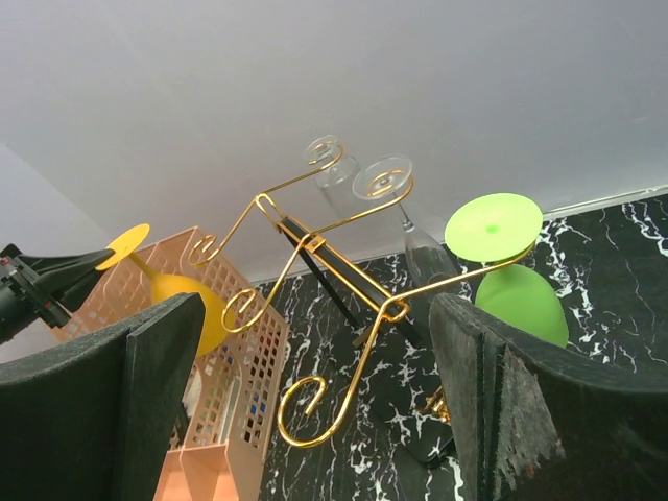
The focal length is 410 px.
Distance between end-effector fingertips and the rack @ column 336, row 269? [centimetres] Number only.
24.7
